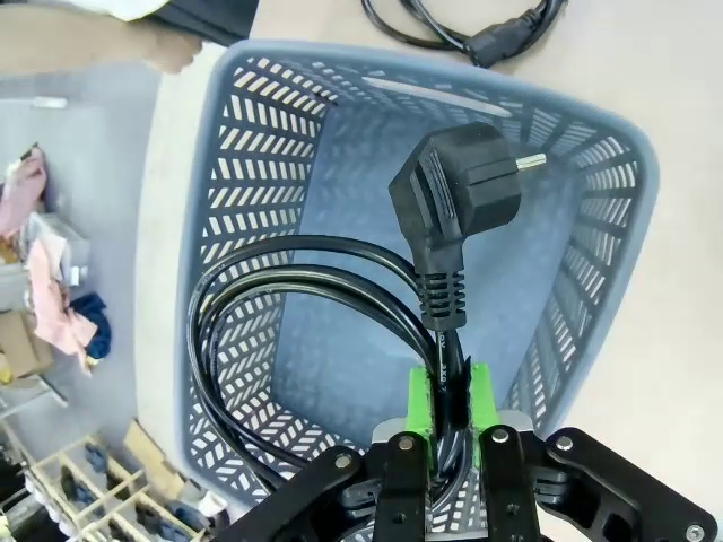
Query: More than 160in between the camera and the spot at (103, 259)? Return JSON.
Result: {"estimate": false}
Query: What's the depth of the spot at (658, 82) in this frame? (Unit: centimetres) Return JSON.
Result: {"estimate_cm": 21.0}
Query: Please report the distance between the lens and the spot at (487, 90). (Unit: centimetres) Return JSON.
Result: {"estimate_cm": 15.6}
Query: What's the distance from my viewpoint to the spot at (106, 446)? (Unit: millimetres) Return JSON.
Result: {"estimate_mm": 2263}
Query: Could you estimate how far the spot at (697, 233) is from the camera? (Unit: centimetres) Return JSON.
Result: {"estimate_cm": 22.2}
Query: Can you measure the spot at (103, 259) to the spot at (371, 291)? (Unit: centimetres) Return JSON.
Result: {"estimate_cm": 212.7}
